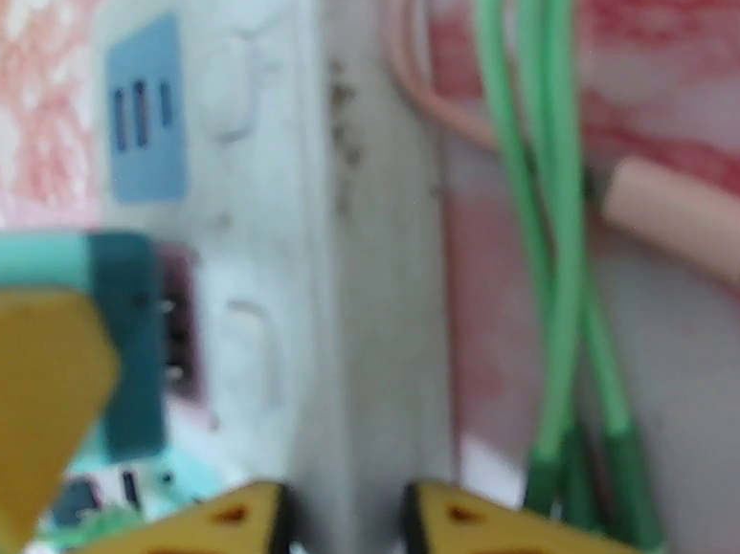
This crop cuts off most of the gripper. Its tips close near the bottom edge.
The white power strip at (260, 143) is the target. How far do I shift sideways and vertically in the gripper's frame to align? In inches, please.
The sideways and vertical offset from the gripper's axis to the white power strip at (260, 143) is 0.6 inches left and 2.0 inches up.
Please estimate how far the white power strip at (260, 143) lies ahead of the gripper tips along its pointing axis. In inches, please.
The fingertips would draw even with the white power strip at (260, 143) after a forward move of 1.0 inches.
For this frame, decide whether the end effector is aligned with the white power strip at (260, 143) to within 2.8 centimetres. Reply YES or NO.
NO
